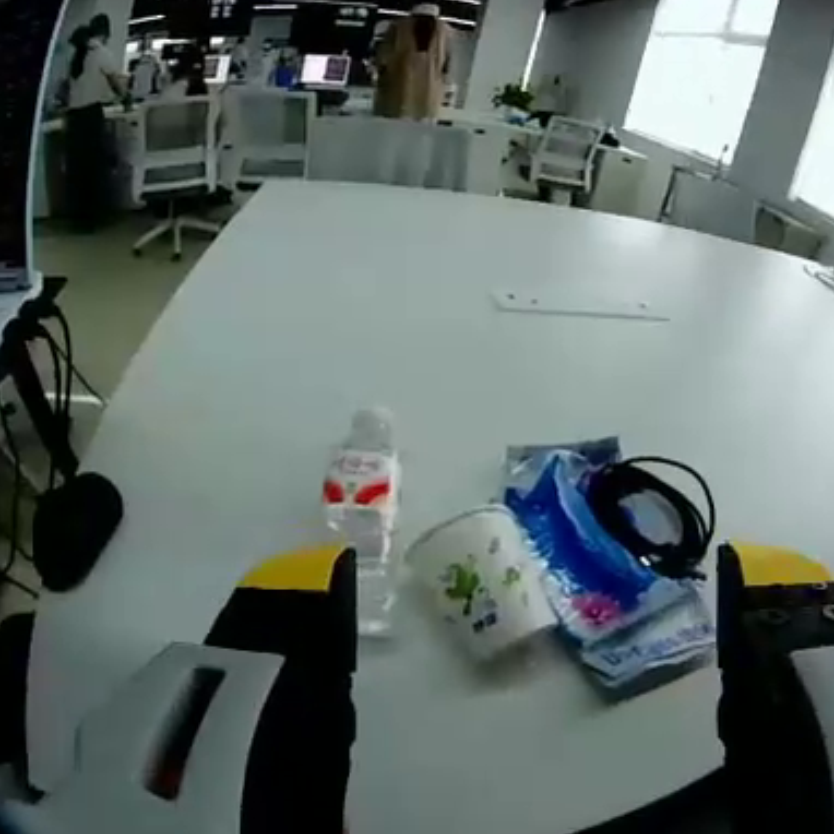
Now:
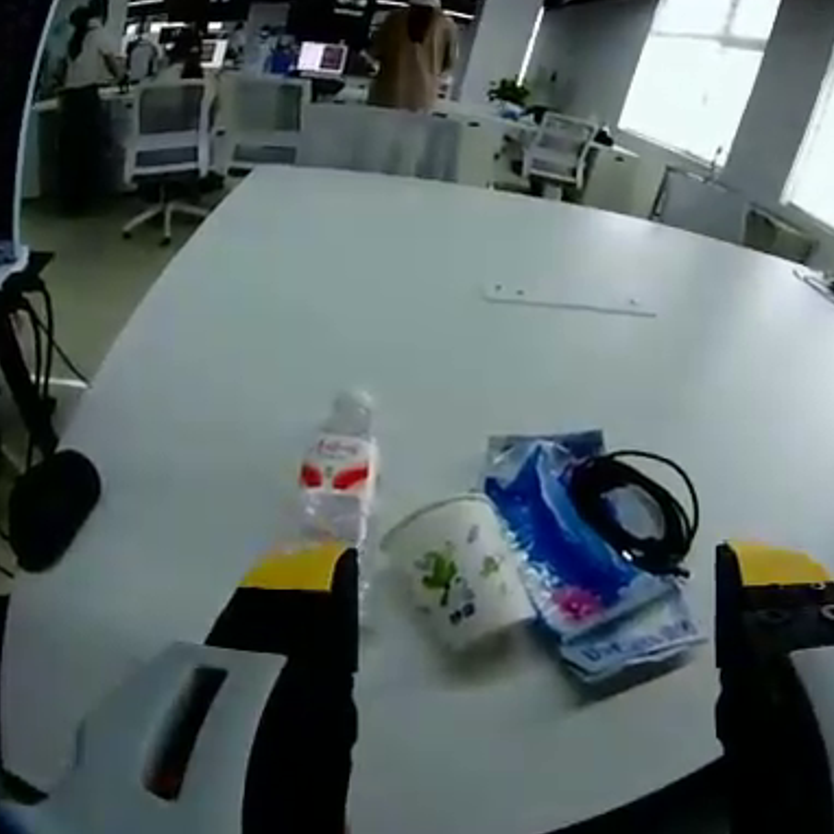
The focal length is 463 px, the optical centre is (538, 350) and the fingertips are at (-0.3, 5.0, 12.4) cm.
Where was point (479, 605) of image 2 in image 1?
[501, 614]
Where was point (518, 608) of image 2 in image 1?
[540, 615]
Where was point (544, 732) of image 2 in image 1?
[566, 735]
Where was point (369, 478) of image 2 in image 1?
[390, 492]
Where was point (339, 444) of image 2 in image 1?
[361, 460]
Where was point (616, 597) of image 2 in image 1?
[635, 602]
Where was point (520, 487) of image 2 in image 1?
[539, 497]
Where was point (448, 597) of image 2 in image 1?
[471, 606]
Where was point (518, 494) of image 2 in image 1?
[537, 503]
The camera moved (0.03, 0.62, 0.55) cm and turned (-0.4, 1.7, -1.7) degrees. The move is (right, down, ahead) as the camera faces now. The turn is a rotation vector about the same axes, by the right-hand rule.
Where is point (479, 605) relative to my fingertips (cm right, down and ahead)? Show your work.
Same point in image 1: (501, 614)
Lens distortion: too large to triangulate
Estimated depth ~ 21.1 cm
Right of the camera ~ -3.1 cm
Down from the camera ~ 13.2 cm
From the fingertips = (right, down, depth) - fingertips = (-3.1, 13.2, 21.1) - (-0.3, 5.0, 12.4) = (-2.8, 8.2, 8.7) cm
Would closing now pinch that exact spot? no
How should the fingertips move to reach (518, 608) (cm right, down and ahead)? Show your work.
Same point in image 1: (540, 615)
Lens distortion: too large to triangulate
Estimated depth ~ 21.7 cm
Right of the camera ~ -1.1 cm
Down from the camera ~ 13.6 cm
From the fingertips = (right, down, depth) - fingertips = (-1.1, 13.6, 21.7) - (-0.3, 5.0, 12.4) = (-0.8, 8.6, 9.3) cm
Would closing now pinch that exact spot? no
